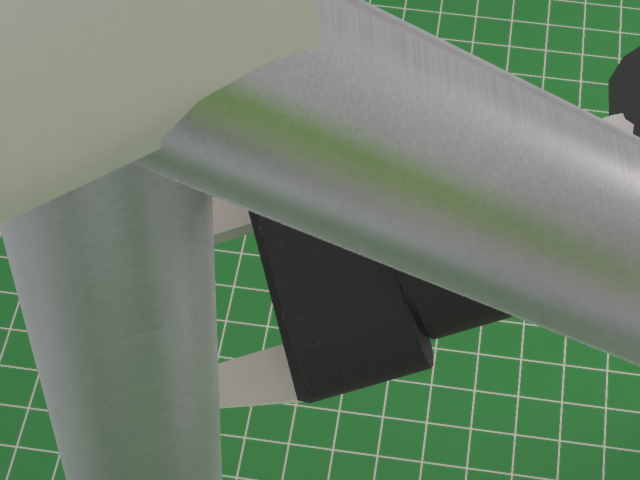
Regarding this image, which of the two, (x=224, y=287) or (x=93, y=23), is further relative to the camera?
(x=224, y=287)

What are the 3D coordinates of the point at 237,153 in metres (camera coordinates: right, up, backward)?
(-0.015, 0.015, -0.256)

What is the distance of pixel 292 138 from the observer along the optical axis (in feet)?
0.838

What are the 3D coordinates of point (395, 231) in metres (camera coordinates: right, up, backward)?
(0.014, 0.002, -0.273)

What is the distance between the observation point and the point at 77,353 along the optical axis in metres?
0.322

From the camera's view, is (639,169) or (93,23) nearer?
(93,23)

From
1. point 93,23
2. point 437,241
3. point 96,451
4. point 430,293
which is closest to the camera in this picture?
point 93,23

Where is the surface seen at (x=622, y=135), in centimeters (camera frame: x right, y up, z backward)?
(6.3, 2.2, -30.0)

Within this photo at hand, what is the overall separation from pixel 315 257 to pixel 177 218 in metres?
0.232

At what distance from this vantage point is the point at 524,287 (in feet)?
0.946

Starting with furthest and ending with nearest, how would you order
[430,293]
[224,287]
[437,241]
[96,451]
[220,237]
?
[224,287], [220,237], [430,293], [96,451], [437,241]

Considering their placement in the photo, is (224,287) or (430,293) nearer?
(430,293)

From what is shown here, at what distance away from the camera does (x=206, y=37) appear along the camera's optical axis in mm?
239

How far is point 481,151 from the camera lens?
0.271 m

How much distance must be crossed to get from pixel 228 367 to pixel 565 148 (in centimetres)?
27.6

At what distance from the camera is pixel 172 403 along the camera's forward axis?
0.349 m

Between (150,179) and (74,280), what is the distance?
37mm

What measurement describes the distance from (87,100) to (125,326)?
8.8 cm

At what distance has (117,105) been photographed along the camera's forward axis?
0.237m

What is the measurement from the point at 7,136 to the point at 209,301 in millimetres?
112

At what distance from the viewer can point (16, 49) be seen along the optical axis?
0.737ft

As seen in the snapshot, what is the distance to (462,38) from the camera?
1181 millimetres

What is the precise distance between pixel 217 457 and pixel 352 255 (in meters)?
0.128
